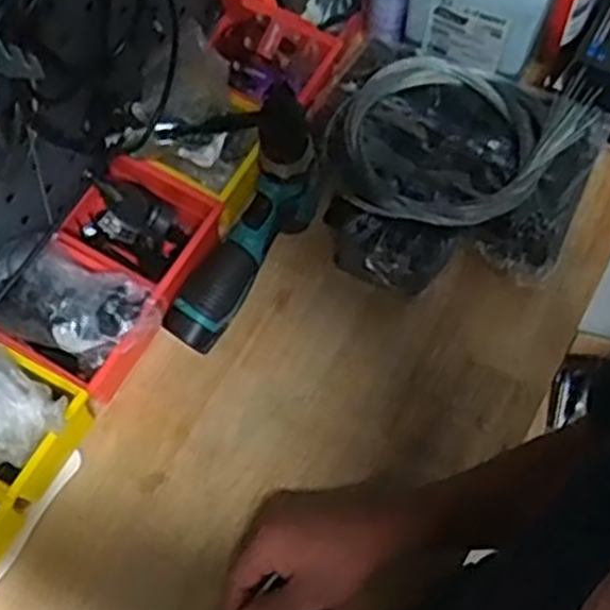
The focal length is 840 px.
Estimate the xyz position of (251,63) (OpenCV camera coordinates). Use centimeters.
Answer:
(-5.1, -22.8, 80.5)

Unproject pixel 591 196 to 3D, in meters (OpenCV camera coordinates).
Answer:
(0.260, -0.098, 0.781)

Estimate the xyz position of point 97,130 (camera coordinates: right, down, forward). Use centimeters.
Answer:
(-18.2, -15.2, 73.5)

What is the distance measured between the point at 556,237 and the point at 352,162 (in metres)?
0.190

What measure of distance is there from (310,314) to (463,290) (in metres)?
0.140

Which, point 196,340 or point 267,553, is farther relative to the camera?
point 196,340

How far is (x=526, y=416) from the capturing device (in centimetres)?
73.7

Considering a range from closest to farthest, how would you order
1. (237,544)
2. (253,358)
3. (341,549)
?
(341,549)
(237,544)
(253,358)

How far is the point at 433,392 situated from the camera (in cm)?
74.3

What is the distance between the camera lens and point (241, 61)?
0.806 m

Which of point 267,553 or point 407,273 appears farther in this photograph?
point 407,273

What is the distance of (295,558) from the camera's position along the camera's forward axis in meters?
0.626

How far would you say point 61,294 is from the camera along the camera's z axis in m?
0.678

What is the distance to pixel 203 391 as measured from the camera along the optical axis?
744 mm

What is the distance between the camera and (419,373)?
0.748m

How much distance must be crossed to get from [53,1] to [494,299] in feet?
1.455

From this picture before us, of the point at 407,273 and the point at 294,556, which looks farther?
the point at 407,273

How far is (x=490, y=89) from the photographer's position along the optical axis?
786 mm

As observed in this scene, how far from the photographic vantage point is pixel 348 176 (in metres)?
0.757

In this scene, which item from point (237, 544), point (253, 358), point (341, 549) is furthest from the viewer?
point (253, 358)

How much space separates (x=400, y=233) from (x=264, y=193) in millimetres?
123

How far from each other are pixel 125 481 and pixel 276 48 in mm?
429

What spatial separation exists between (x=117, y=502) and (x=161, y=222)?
24.5 cm
